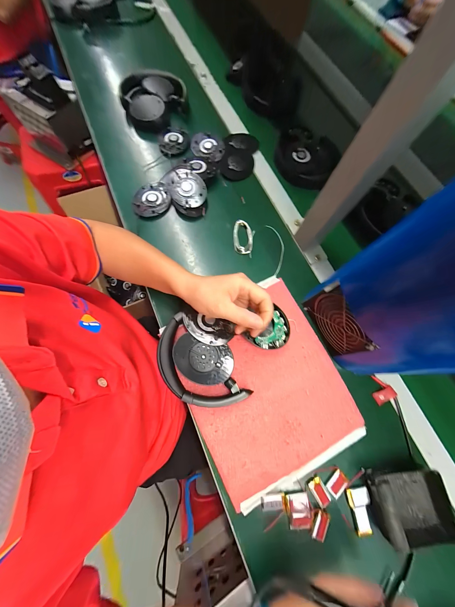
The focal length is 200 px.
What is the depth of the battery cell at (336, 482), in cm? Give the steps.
Edge pixels: (344, 474), (329, 495)
True span ~ 3.6 cm
Span in the image = sqrt((344 - 329)**2 + (495 - 474)**2) = 26 px
Depth = focal length * true span / span in the image = 200 * 3.6 / 26 = 27.7 cm
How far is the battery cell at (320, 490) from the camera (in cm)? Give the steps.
Edge pixels: (311, 478), (327, 506)
True span ~ 4.5 cm
Span in the image = sqrt((327 - 311)**2 + (506 - 478)**2) = 32 px
Depth = focal length * true span / span in the image = 200 * 4.5 / 32 = 28.1 cm
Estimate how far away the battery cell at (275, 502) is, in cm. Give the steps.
Edge pixels: (261, 502), (286, 502)
True span ~ 3.4 cm
Span in the image = 286 - 261 = 25 px
Depth = focal length * true span / span in the image = 200 * 3.4 / 25 = 27.2 cm
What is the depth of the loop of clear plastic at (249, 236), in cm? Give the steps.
Edge pixels: (244, 221), (241, 254)
True span ~ 6.6 cm
Span in the image = sqrt((244 - 241)**2 + (254 - 221)**2) = 33 px
Depth = focal length * true span / span in the image = 200 * 6.6 / 33 = 40.0 cm
